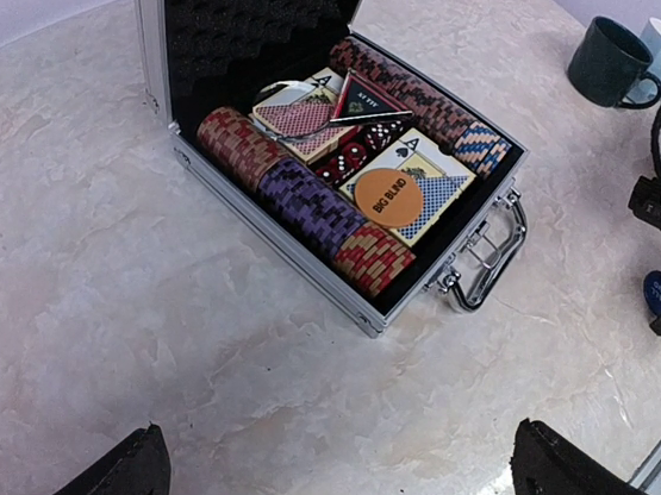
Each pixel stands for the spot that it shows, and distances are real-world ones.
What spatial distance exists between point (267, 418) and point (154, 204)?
174mm

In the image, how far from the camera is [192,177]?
1.014 ft

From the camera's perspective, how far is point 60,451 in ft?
0.68

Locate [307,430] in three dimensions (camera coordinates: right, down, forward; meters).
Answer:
(-0.014, 0.109, 0.235)

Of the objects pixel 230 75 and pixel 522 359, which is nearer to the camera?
pixel 522 359

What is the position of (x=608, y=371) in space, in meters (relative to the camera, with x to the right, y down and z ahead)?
(0.217, 0.098, 0.270)

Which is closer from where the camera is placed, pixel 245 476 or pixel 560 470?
pixel 560 470

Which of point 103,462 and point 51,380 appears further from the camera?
point 51,380

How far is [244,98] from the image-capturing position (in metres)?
0.30

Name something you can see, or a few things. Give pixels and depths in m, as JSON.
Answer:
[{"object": "black triangle", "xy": [368, 95], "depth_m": 0.327}, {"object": "orange button", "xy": [388, 198], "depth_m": 0.283}, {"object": "red deck", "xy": [303, 118], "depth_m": 0.309}, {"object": "blue deck", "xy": [434, 174], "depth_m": 0.304}]

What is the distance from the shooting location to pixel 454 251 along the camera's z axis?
266 mm

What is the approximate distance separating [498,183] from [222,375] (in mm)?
238

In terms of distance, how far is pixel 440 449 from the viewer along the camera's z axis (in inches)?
9.31

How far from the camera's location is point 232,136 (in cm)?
27.7

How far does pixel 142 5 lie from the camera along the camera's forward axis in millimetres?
191

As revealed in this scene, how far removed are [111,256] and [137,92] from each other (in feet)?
0.56

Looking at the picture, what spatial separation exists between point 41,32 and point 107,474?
0.55m

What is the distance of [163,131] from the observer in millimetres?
328
